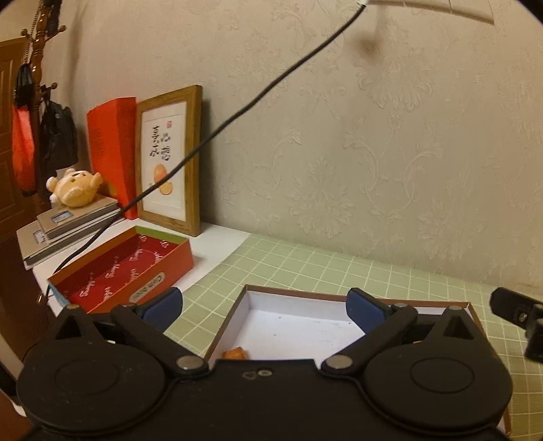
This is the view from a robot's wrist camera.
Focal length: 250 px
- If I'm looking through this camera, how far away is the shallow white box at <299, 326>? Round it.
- The shallow white box at <299, 326> has a depth from the camera of 32 cm.
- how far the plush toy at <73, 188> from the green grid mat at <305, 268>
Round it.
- A straight line from the plush toy at <73, 188> to the green grid mat at <305, 268> would be 68 cm long.
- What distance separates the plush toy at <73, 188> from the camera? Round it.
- The picture puts the plush toy at <73, 188> at a depth of 57 cm.
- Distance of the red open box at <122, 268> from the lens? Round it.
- Measured from the camera, the red open box at <122, 268> is 45 cm away.
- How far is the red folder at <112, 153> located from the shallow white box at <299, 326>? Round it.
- The actual distance between the red folder at <112, 153> and the shallow white box at <299, 326> is close to 67 cm.
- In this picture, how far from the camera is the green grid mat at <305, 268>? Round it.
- The green grid mat at <305, 268> lies at roughly 43 cm from the camera.
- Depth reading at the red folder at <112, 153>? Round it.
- Seen from the camera, the red folder at <112, 153> lies at a depth of 61 cm.
